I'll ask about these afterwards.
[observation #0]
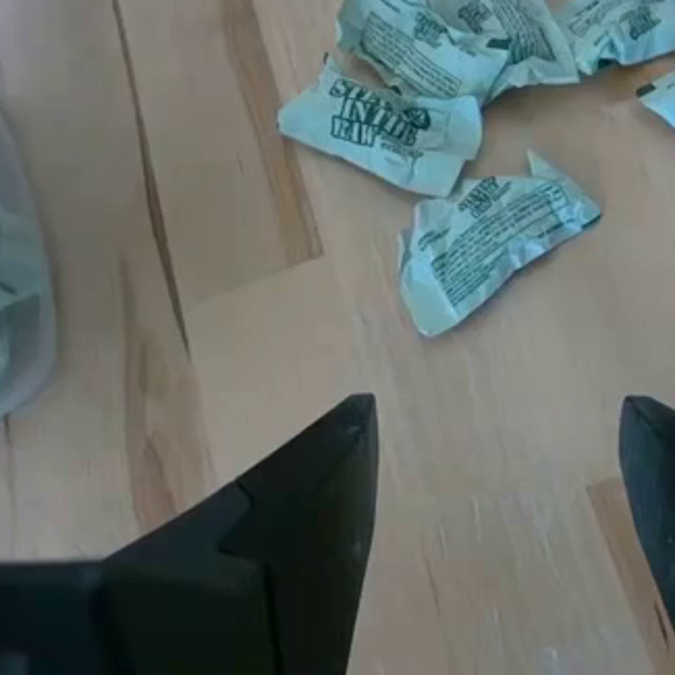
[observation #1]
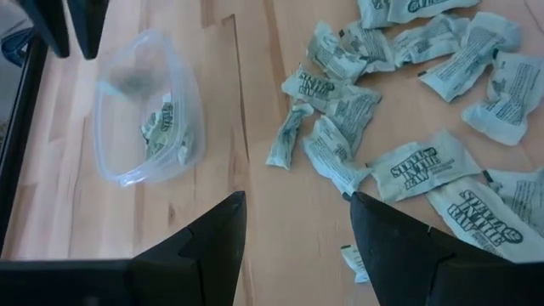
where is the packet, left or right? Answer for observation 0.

Right

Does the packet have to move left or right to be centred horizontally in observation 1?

Left

